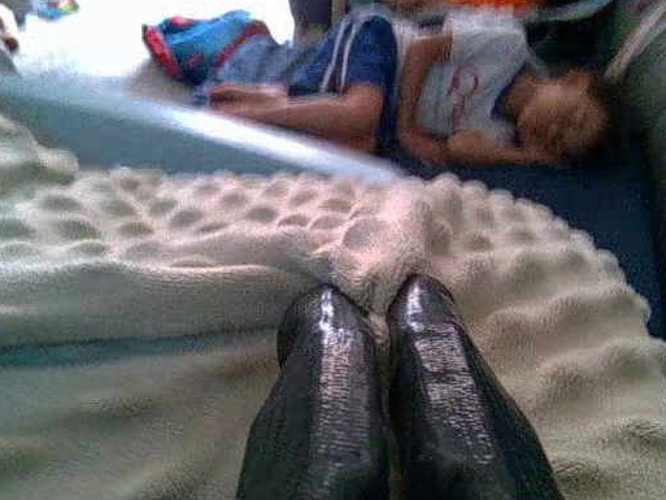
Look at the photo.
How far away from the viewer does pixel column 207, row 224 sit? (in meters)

I'd say 0.146 m.

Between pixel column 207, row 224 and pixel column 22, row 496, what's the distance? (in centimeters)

~8.2 cm

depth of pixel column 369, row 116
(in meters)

0.888 m from the camera.

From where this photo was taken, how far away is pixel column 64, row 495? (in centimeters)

8.0 cm from the camera.

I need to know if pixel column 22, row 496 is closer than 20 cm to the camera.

Yes.

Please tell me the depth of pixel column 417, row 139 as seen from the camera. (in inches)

38.5 in.

